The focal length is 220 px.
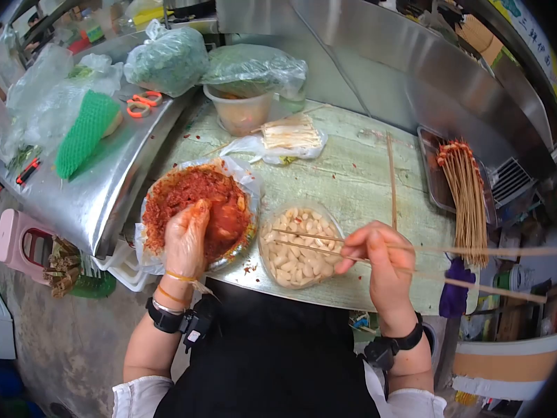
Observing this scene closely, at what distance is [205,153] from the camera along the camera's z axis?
0.488 m

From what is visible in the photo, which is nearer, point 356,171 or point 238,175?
point 238,175

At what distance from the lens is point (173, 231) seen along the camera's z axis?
27.0 cm

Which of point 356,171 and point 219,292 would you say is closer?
point 356,171

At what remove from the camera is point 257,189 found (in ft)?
1.258

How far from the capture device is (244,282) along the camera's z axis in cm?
38.6

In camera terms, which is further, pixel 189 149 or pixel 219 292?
pixel 219 292

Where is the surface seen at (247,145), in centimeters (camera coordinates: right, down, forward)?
(-7.1, -14.8, 48.1)

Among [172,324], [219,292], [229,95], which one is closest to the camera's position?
[172,324]

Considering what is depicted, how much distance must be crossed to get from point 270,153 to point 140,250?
33.7 cm

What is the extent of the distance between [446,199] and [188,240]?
2.376 ft

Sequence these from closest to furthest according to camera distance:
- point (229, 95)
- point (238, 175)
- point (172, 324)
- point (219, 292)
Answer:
point (172, 324) < point (238, 175) < point (229, 95) < point (219, 292)

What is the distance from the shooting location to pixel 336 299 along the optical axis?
1.269 feet

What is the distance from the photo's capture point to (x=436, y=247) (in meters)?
0.443

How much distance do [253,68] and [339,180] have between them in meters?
0.310

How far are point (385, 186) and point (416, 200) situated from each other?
106 mm

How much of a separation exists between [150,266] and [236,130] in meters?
0.359

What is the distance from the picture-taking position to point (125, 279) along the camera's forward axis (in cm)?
62.1

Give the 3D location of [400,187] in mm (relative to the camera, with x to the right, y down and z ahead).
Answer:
(320, -55, 497)

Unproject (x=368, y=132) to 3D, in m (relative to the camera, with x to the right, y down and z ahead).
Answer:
(0.264, -0.221, 0.560)

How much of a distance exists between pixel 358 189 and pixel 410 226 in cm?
16.6

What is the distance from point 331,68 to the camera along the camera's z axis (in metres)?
0.545

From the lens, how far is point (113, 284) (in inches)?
30.56
